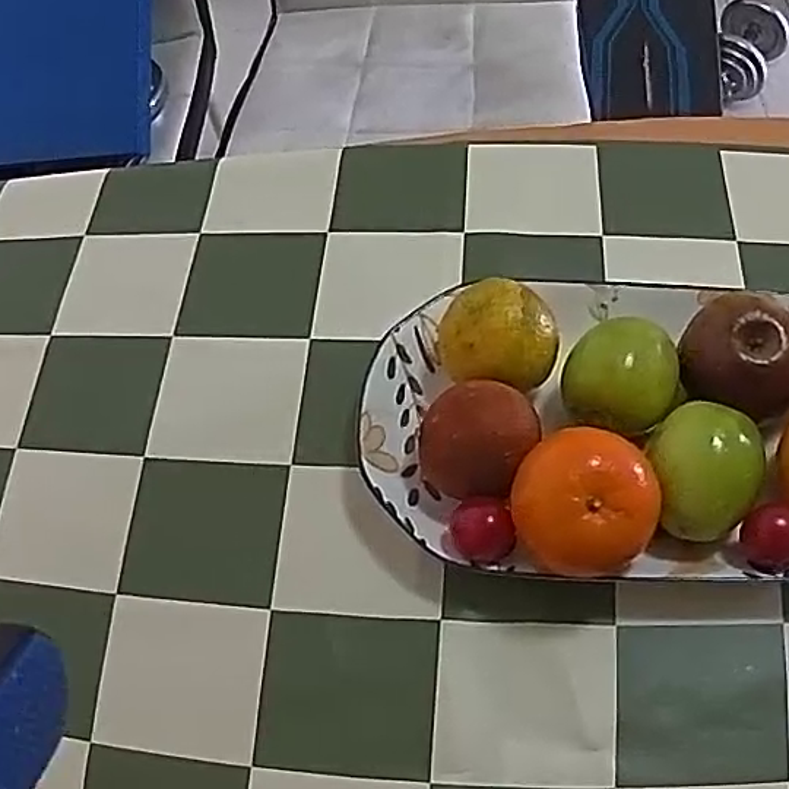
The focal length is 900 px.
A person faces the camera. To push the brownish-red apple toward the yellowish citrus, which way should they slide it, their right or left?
Right.
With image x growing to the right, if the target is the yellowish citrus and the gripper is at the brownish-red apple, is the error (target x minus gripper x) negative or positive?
Negative.
